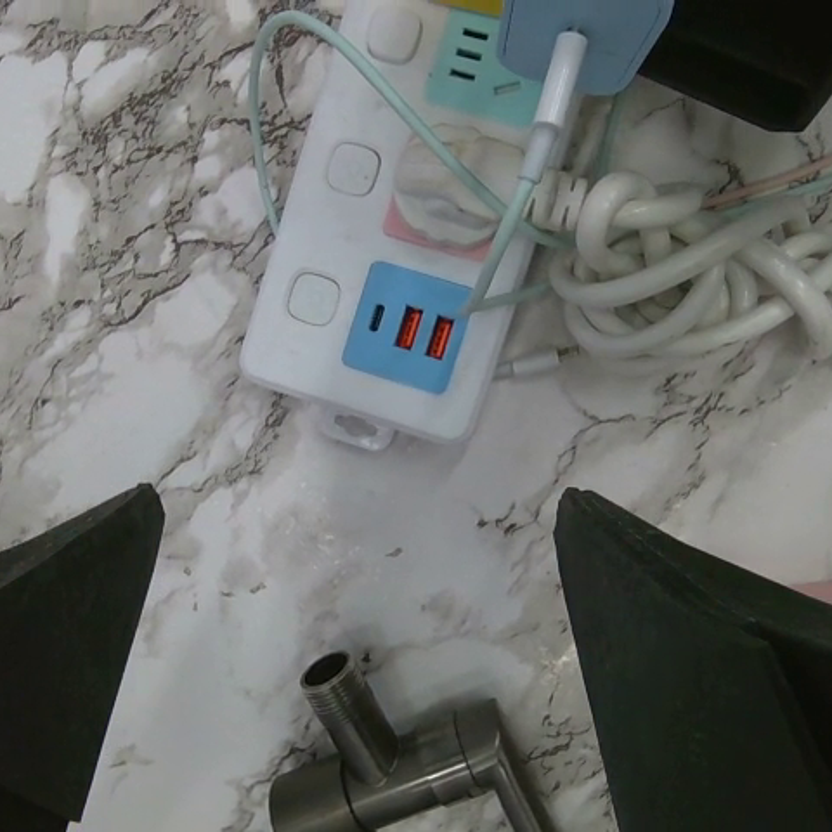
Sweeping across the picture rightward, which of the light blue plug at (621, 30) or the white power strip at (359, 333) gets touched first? the white power strip
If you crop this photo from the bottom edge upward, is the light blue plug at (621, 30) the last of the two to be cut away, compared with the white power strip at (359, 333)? yes
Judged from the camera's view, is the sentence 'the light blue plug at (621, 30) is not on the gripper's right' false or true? false
